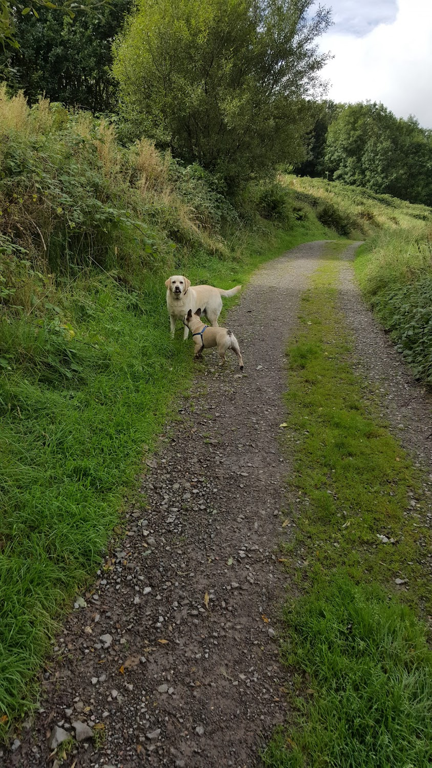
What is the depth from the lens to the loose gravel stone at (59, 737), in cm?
172.2
